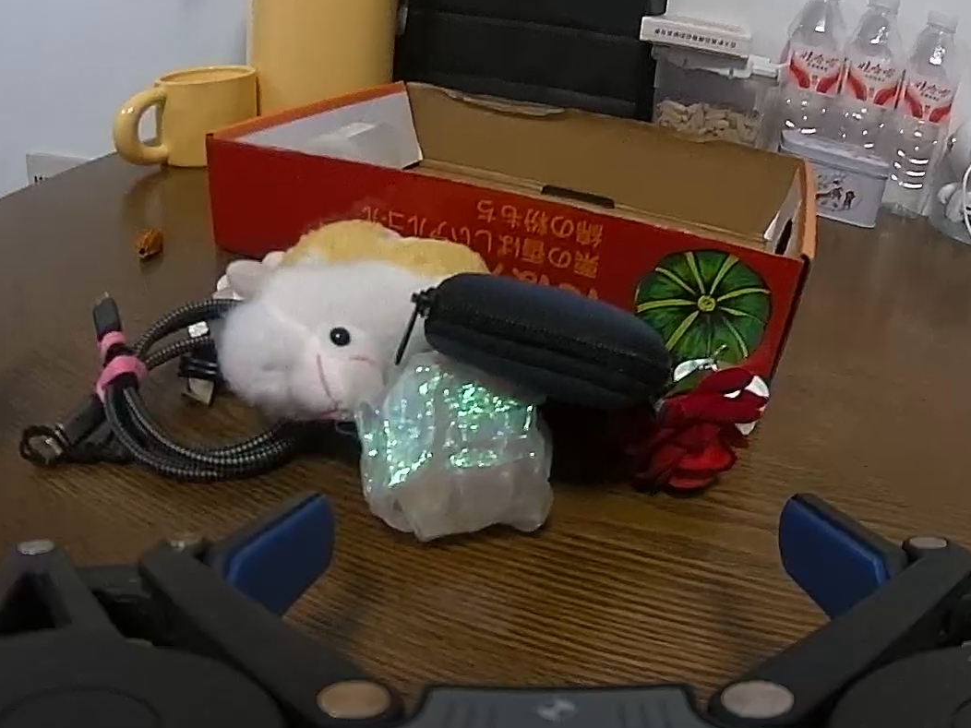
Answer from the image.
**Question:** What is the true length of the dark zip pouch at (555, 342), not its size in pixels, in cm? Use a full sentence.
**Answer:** The object referred to as the dark zip pouch at (555, 342) is roughly 7.2cm long.

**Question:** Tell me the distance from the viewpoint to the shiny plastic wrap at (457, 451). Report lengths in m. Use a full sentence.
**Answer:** The camera sees the shiny plastic wrap at (457, 451) at a depth of 0.191m.

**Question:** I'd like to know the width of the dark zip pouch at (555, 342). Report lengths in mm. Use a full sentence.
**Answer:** Side to side, the width of the dark zip pouch at (555, 342) is about 29mm.

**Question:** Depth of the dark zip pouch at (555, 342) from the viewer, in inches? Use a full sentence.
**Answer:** From where the picture was taken, the dark zip pouch at (555, 342) is about 7.1in away.

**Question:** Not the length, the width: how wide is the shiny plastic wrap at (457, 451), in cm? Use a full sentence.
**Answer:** The shiny plastic wrap at (457, 451) is approximately 5.5cm in width.

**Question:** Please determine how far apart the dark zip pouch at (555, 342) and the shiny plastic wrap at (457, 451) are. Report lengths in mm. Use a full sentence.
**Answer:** The dark zip pouch at (555, 342) and the shiny plastic wrap at (457, 451) are 43mm apart.

